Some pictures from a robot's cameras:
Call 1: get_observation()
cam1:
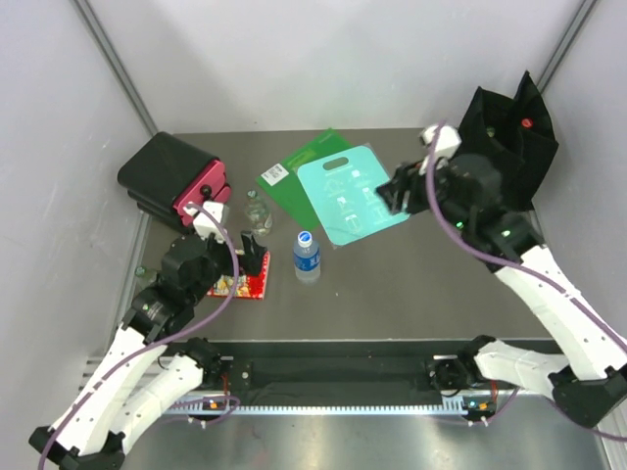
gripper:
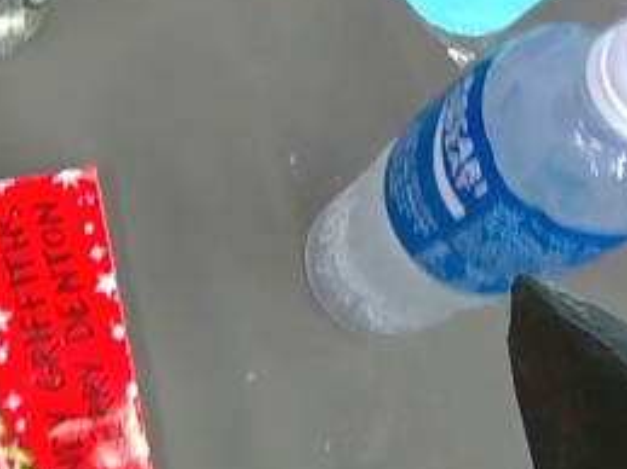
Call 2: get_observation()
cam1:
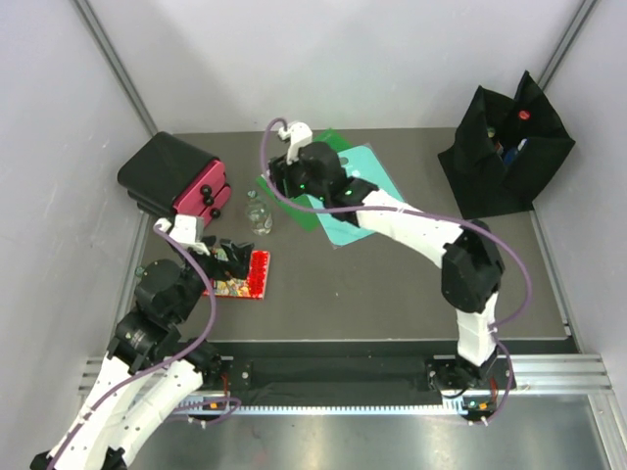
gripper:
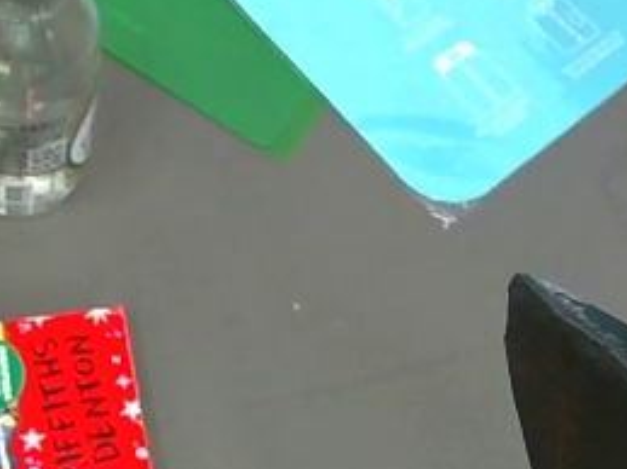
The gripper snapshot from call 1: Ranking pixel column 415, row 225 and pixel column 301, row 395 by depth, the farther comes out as pixel column 301, row 395.
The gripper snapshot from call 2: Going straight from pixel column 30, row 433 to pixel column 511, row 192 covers 28.1 centimetres.
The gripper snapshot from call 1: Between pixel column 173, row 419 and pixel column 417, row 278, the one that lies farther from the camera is pixel column 173, row 419.
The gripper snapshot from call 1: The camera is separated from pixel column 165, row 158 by 38.7 centimetres.
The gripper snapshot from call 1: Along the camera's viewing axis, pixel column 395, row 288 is 32.6 centimetres out.
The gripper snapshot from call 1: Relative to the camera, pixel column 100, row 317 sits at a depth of 34.3 centimetres.
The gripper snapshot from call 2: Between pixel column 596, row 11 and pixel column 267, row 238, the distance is 27.9 centimetres.
